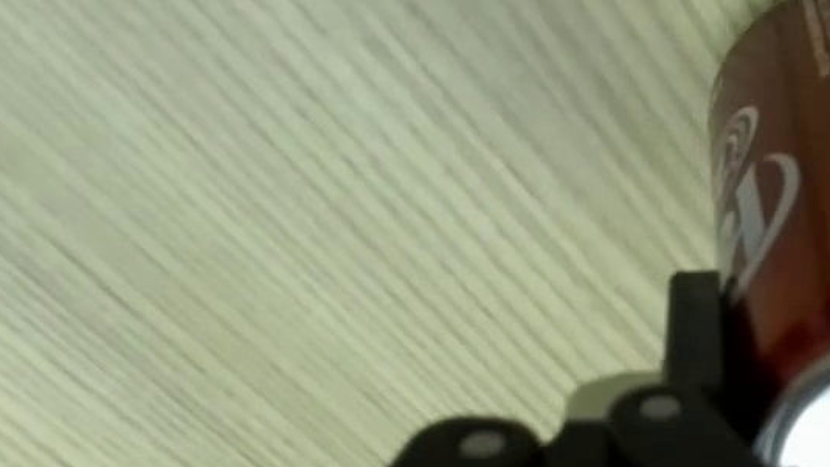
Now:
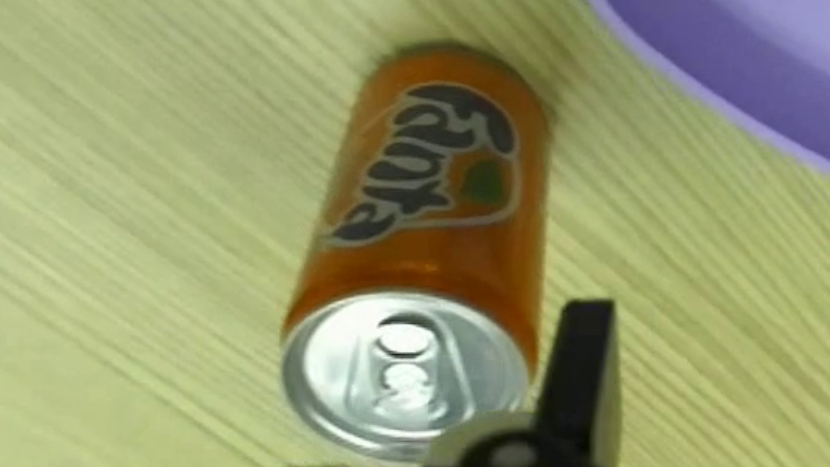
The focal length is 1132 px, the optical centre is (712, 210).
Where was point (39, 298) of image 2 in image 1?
out of view
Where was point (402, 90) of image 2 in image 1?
out of view
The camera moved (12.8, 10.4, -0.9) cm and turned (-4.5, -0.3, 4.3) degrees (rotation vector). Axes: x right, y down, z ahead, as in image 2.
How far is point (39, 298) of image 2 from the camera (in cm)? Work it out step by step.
Same point in image 1: out of view, so can't triangulate
Depth by eye ≈ 35.8 cm
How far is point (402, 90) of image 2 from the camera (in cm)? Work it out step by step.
Same point in image 1: out of view, so can't triangulate
Depth by eye ≈ 29.6 cm
